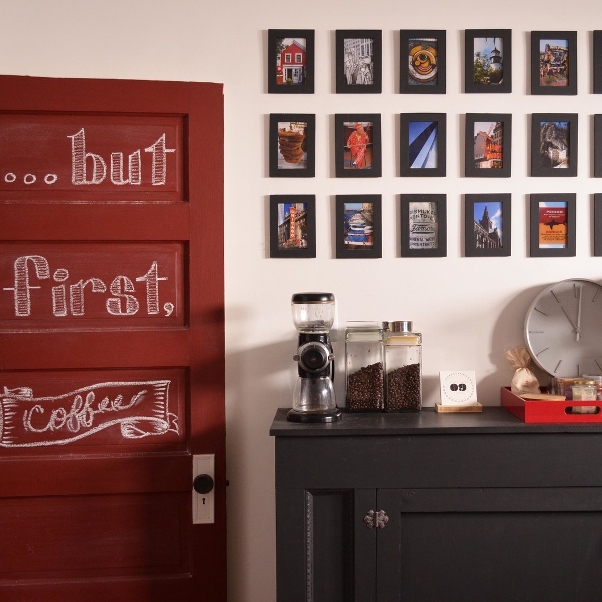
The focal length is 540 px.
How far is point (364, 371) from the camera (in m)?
1.858
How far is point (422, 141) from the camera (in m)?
1.955
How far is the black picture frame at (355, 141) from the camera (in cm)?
194.7
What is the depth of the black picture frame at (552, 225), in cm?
196.6
